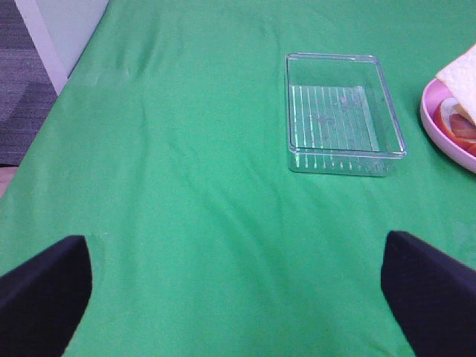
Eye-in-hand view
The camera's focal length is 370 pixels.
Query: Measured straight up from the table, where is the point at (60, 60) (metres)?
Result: Its height is 0.028 m.
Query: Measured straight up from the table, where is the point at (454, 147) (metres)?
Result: Its height is 0.031 m.
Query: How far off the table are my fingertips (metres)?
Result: I'd estimate 0.247 m.
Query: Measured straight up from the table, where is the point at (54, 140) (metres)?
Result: It's 0.000 m up.
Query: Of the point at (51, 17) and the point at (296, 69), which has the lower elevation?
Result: The point at (296, 69) is lower.
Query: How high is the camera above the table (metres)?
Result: It's 0.360 m up.
